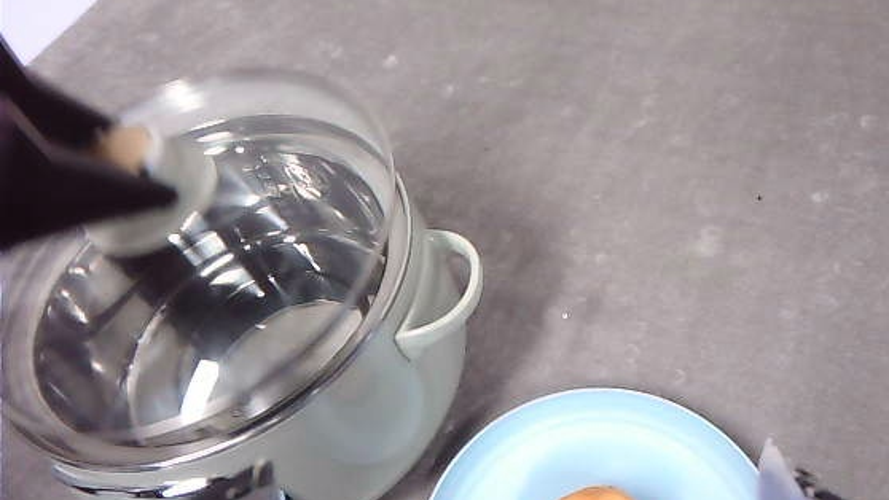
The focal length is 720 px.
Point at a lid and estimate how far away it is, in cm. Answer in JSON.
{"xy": [164, 328], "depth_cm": 46.8}
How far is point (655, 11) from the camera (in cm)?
65.3
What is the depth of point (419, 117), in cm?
63.3
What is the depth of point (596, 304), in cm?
49.7
